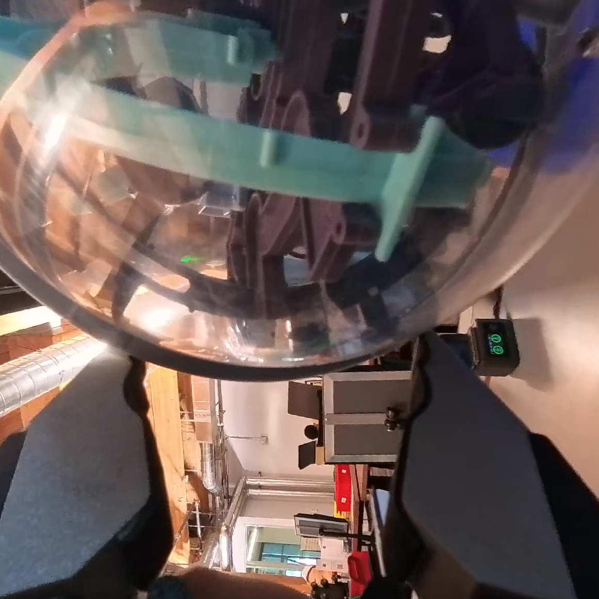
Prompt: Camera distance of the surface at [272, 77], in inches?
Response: 2.8

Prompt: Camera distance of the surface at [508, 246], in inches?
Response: 3.7

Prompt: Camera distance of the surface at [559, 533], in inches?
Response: 2.5

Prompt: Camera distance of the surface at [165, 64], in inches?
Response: 2.7

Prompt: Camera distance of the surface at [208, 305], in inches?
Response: 3.6

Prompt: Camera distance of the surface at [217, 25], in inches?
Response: 2.7

